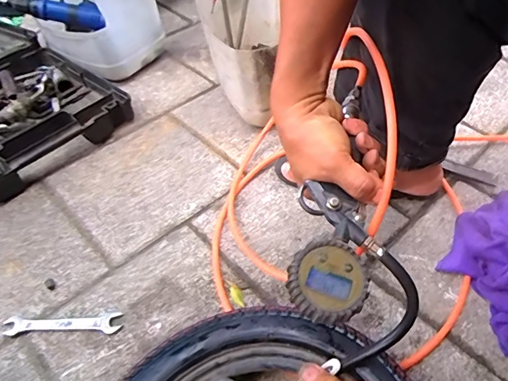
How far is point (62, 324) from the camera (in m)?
0.547
